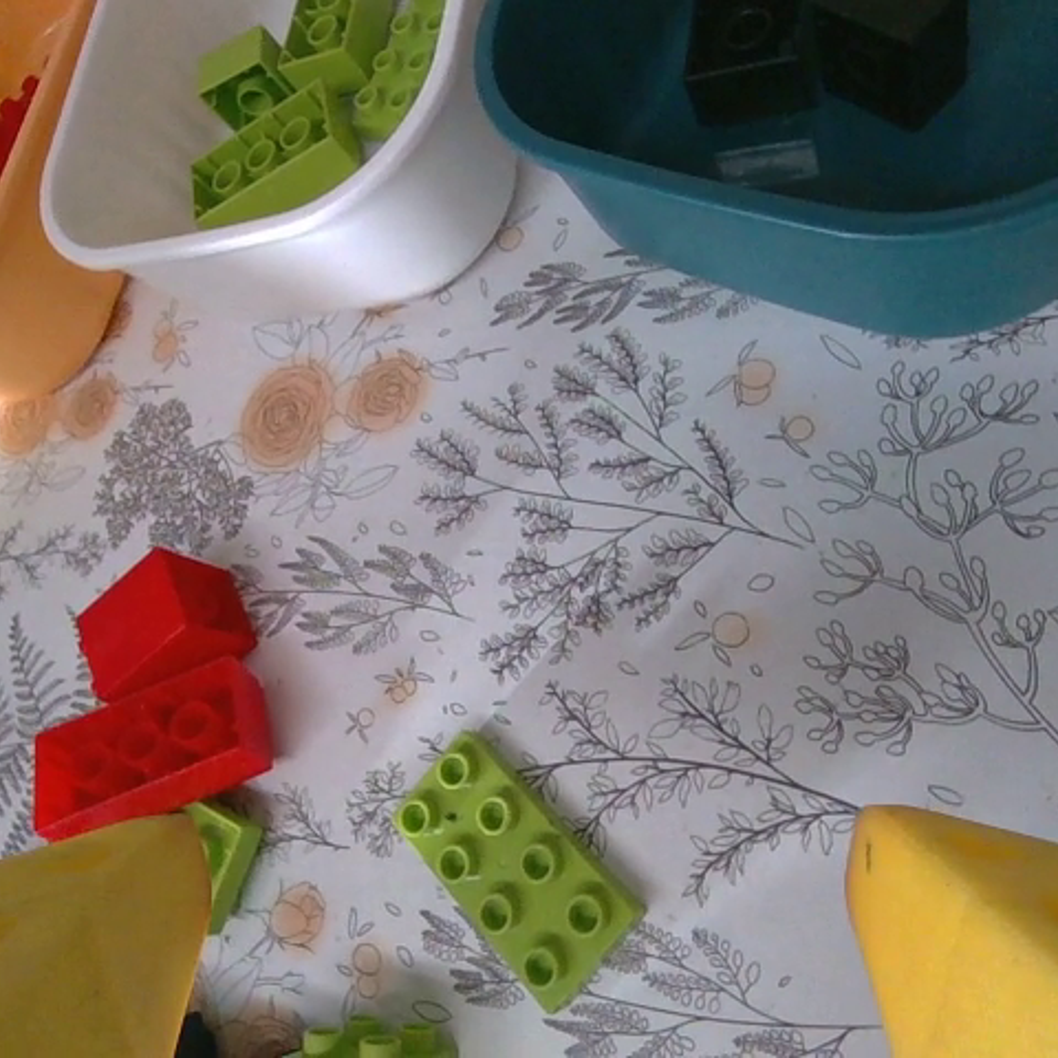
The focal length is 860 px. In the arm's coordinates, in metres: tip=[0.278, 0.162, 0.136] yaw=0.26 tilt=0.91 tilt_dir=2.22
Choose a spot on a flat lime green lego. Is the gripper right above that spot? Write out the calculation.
Flat lime green lego: at (514, 869)
Going straight down, the gripper lands at: (759, 858)
Gap right in the picture ≈ -0.057 m
Gap up in the picture ≈ -0.001 m
Picture right, in the arm's axes = (cos(yaw), sin(yaw)) = (cos(0.26), sin(0.26)) = (0.966, 0.257)
Picture up, in the arm's axes = (-sin(yaw), cos(yaw)) = (-0.257, 0.966)
Move = gap right × picture right + gap up × picture up = -0.057 × (0.966, 0.257) + (-0.001) × (-0.257, 0.966) = (-0.055, -0.016) m
New position = tip + move = (0.278, 0.162) + (-0.055, -0.016) = (0.223, 0.146) m
Length of the move = √((-0.055)² + (-0.016)²) = 0.057 m
Lined up (within 0.02 m)? 0.057 ≥ 0.02, so no
